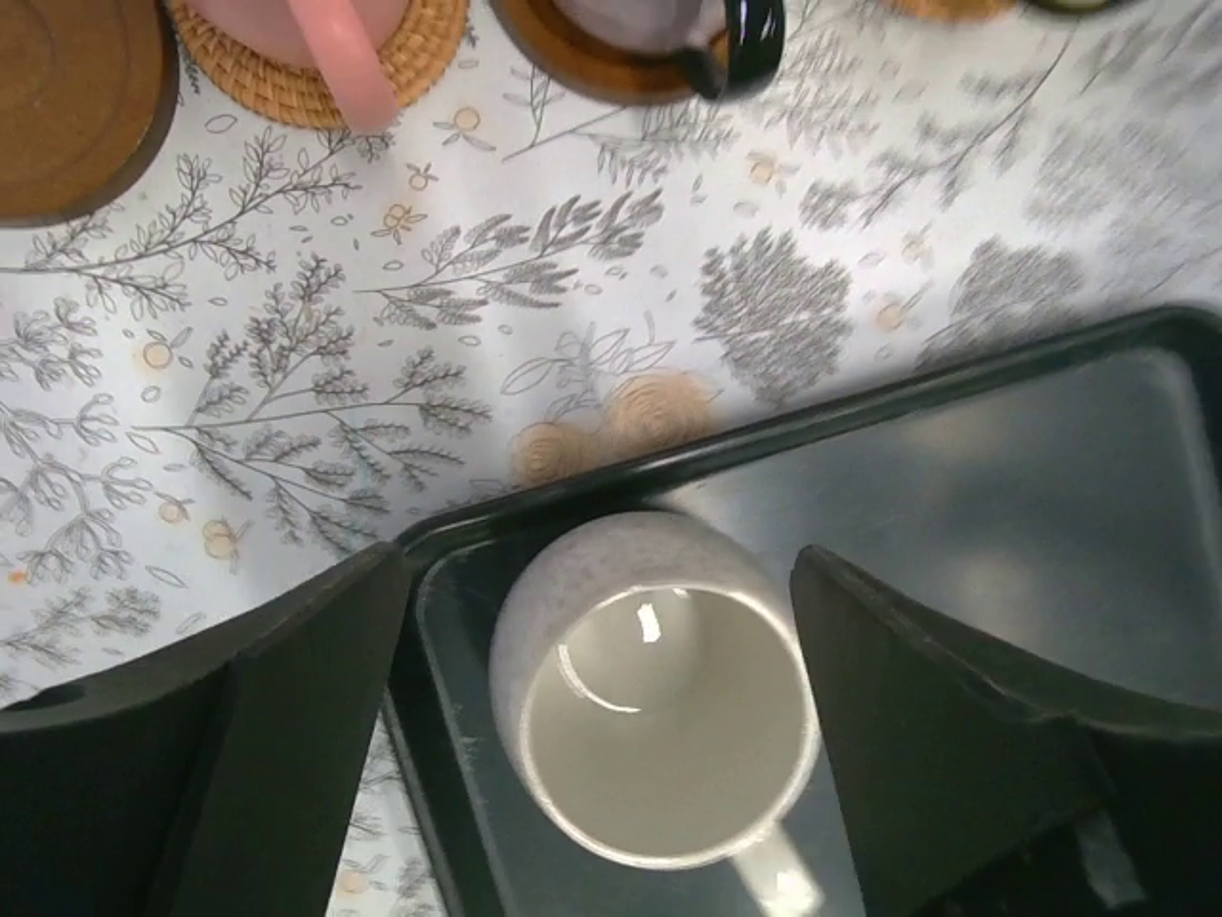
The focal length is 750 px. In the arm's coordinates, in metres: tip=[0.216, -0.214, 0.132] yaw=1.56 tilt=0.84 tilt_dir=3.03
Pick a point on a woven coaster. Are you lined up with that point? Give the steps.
Woven coaster: at (287, 94)
Spot straight below the gripper: (567, 508)
Error right in the picture ≈ -0.095 m
Error up in the picture ≈ 0.139 m
Picture right, in the arm's axes = (cos(yaw), sin(yaw)) = (cos(1.56), sin(1.56)) = (0.011, 1.000)
Picture up, in the arm's axes = (-sin(yaw), cos(yaw)) = (-1.000, 0.011)
Move = error right × picture right + error up × picture up = -0.095 × (0.011, 1.000) + 0.139 × (-1.000, 0.011) = (-0.140, -0.093) m
New position = tip + move = (0.216, -0.214) + (-0.140, -0.093) = (0.076, -0.307) m
Distance to move = √((-0.140)² + (-0.093)²) = 0.168 m
Lined up (within 0.02 m)? 0.168 ≥ 0.02, so no
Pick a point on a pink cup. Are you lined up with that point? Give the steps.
Pink cup: at (333, 37)
Spot straight below the gripper: (567, 508)
Error right in the picture ≈ -0.057 m
Error up in the picture ≈ 0.112 m
Picture right, in the arm's axes = (cos(yaw), sin(yaw)) = (cos(1.56), sin(1.56)) = (0.011, 1.000)
Picture up, in the arm's axes = (-sin(yaw), cos(yaw)) = (-1.000, 0.011)
Move = error right × picture right + error up × picture up = -0.057 × (0.011, 1.000) + 0.112 × (-1.000, 0.011) = (-0.113, -0.056) m
New position = tip + move = (0.216, -0.214) + (-0.113, -0.056) = (0.103, -0.270) m
Distance to move = √((-0.113)² + (-0.056)²) = 0.126 m
Lined up (within 0.02 m)? 0.126 ≥ 0.02, so no
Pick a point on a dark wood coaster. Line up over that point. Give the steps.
Dark wood coaster: at (86, 65)
Spot straight below the gripper: (567, 508)
Error right in the picture ≈ -0.156 m
Error up in the picture ≈ 0.144 m
Picture right, in the arm's axes = (cos(yaw), sin(yaw)) = (cos(1.56), sin(1.56)) = (0.011, 1.000)
Picture up, in the arm's axes = (-sin(yaw), cos(yaw)) = (-1.000, 0.011)
Move = error right × picture right + error up × picture up = -0.156 × (0.011, 1.000) + 0.144 × (-1.000, 0.011) = (-0.146, -0.154) m
New position = tip + move = (0.216, -0.214) + (-0.146, -0.154) = (0.070, -0.368) m
Distance to move = √((-0.146)² + (-0.154)²) = 0.212 m
Lined up to begin with (within 0.02 m)? 0.212 ≥ 0.02, so no
